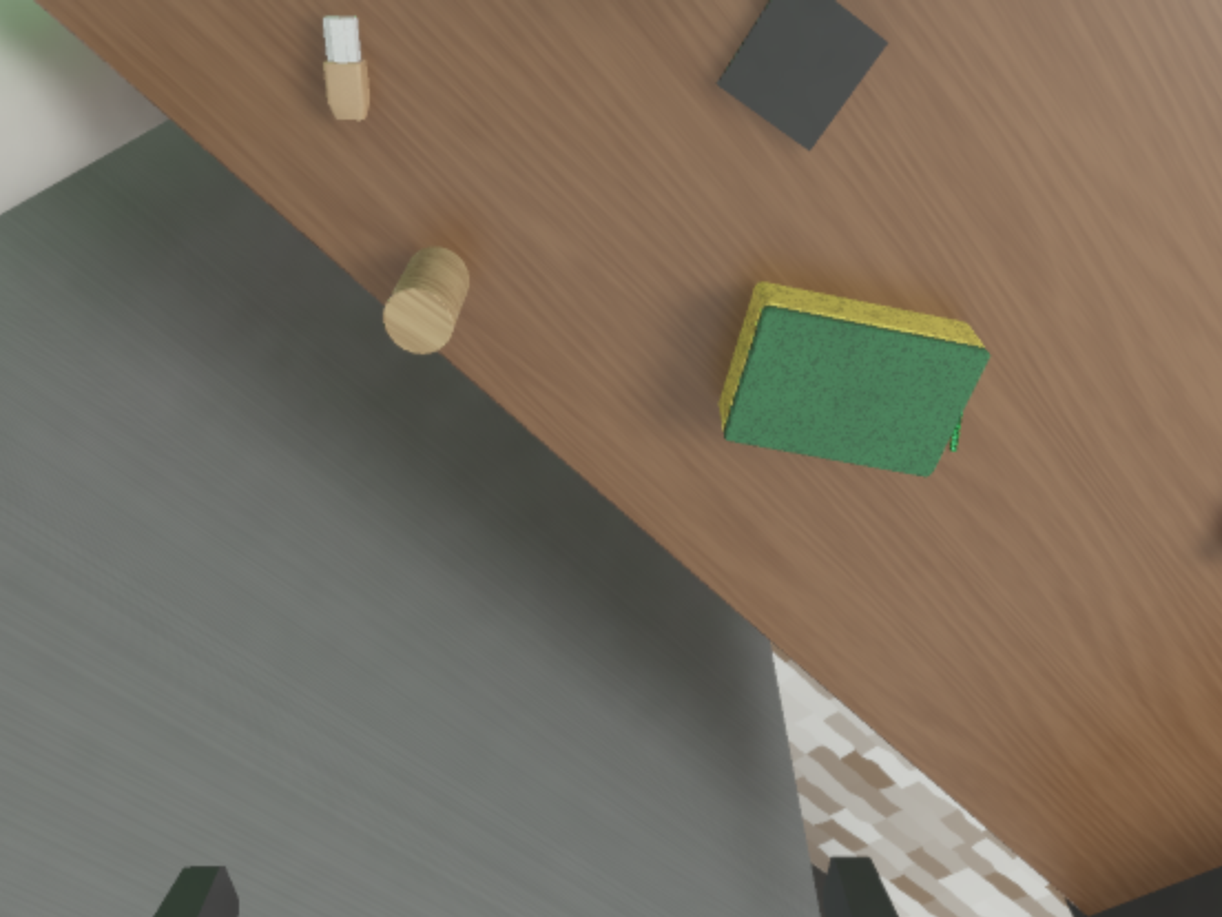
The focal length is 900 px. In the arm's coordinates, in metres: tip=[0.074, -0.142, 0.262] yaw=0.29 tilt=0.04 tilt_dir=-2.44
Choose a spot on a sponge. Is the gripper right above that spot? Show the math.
Sponge: at (848, 379)
Going straight down, the gripper lands at: (595, 198)
Error right in the picture ≈ 0.114 m
Error up in the picture ≈ -0.070 m
Picture right, in the arm's axes = (cos(yaw), sin(yaw)) = (cos(0.29), sin(0.29)) = (0.958, 0.286)
Picture up, in the arm's axes = (-sin(yaw), cos(yaw)) = (-0.286, 0.958)
Move = error right * picture right + error up * picture up = 0.114 * (0.958, 0.286) + (-0.070) * (-0.286, 0.958) = (0.129, -0.034) m
Target = tip + move = (0.074, -0.142) + (0.129, -0.034) = (0.203, -0.176) m
Distance to move = sqrt(0.129^2 + (-0.034)^2) = 0.133 m
Lined up (within 0.02 m)? 0.133 >= 0.02, so no
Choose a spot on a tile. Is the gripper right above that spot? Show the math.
Tile: at (802, 65)
Going straight down, the gripper lands at: (595, 198)
Error right in the picture ≈ 0.082 m
Error up in the picture ≈ 0.053 m
Picture right, in the arm's axes = (cos(yaw), sin(yaw)) = (cos(0.29), sin(0.29)) = (0.958, 0.286)
Picture up, in the arm's axes = (-sin(yaw), cos(yaw)) = (-0.286, 0.958)
Move = error right * picture right + error up * picture up = 0.082 * (0.958, 0.286) + 0.053 * (-0.286, 0.958) = (0.063, 0.074) m
Target = tip + move = (0.074, -0.142) + (0.063, 0.074) = (0.137, -0.068) m
Distance to move = sqrt(0.063^2 + 0.074^2) = 0.097 m
Lined up (within 0.02 m)? 0.097 >= 0.02, so no
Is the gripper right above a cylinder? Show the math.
Cylinder: at (426, 300)
Going straight down, the gripper lands at: (595, 198)
Error right in the picture ≈ -0.069 m
Error up in the picture ≈ -0.025 m
Picture right, in the arm's axes = (cos(yaw), sin(yaw)) = (cos(0.29), sin(0.29)) = (0.958, 0.286)
Picture up, in the arm's axes = (-sin(yaw), cos(yaw)) = (-0.286, 0.958)
Move = error right * picture right + error up * picture up = -0.069 * (0.958, 0.286) + (-0.025) * (-0.286, 0.958) = (-0.059, -0.044) m
Target = tip + move = (0.074, -0.142) + (-0.059, -0.044) = (0.015, -0.186) m
Distance to move = sqrt((-0.059)^2 + (-0.044)^2) = 0.074 m
Lined up (within 0.02 m)? 0.074 >= 0.02, so no
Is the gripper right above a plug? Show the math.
Plug: at (346, 69)
Going straight down, the gripper lands at: (595, 198)
Error right in the picture ≈ -0.098 m
Error up in the picture ≈ 0.053 m
Picture right, in the arm's axes = (cos(yaw), sin(yaw)) = (cos(0.29), sin(0.29)) = (0.958, 0.286)
Picture up, in the arm's axes = (-sin(yaw), cos(yaw)) = (-0.286, 0.958)
Move = error right * picture right + error up * picture up = -0.098 * (0.958, 0.286) + 0.053 * (-0.286, 0.958) = (-0.109, 0.023) m
Target = tip + move = (0.074, -0.142) + (-0.109, 0.023) = (-0.035, -0.119) m
Distance to move = sqrt((-0.109)^2 + 0.023^2) = 0.111 m
Lined up (within 0.02 m)? 0.111 >= 0.02, so no
